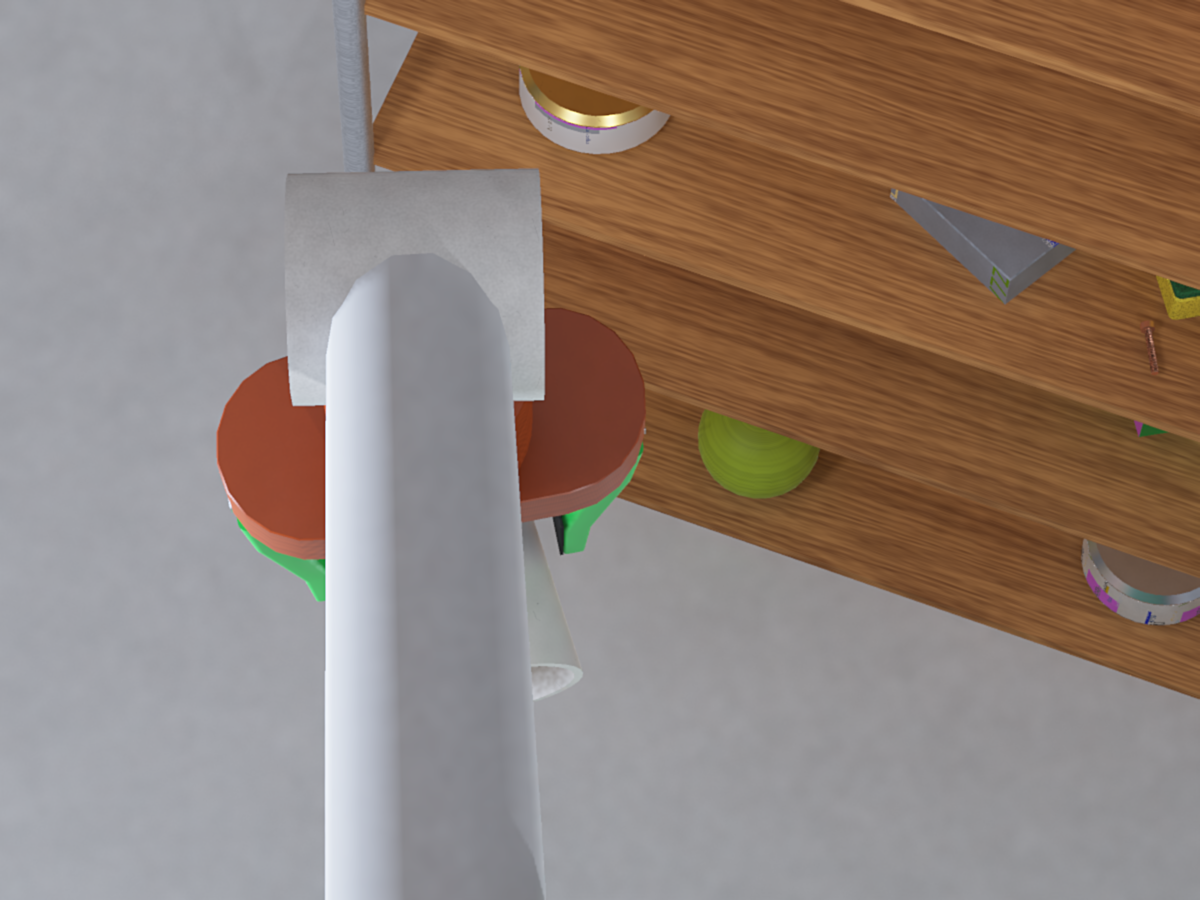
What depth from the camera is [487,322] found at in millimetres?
999

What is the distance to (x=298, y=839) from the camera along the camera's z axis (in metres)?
2.210

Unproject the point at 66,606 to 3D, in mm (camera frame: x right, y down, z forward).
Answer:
(-311, 91, 2278)

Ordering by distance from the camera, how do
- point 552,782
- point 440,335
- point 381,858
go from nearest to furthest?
point 381,858
point 440,335
point 552,782

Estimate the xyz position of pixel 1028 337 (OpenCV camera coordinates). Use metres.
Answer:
(0.224, -0.059, 2.044)

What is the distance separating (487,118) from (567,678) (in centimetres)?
82.3

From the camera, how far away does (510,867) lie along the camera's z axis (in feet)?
2.707

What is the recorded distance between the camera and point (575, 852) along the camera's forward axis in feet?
7.247

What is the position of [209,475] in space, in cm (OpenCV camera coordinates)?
(-23.2, 1.5, 232.1)

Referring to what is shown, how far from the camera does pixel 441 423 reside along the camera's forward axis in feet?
3.109

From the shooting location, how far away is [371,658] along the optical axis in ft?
2.883

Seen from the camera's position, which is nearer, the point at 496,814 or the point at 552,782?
the point at 496,814

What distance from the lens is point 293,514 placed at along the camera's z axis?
116.1cm

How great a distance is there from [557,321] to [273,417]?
9.0cm

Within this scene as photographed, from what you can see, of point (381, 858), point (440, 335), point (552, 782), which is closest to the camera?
point (381, 858)

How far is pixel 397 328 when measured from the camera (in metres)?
0.981

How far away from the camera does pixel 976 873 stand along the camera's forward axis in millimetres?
2207

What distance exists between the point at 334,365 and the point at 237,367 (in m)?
1.375

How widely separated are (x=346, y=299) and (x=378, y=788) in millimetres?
201

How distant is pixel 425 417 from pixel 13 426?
141.9cm

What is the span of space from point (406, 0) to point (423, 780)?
1.172 metres

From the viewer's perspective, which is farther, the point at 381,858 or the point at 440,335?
the point at 440,335
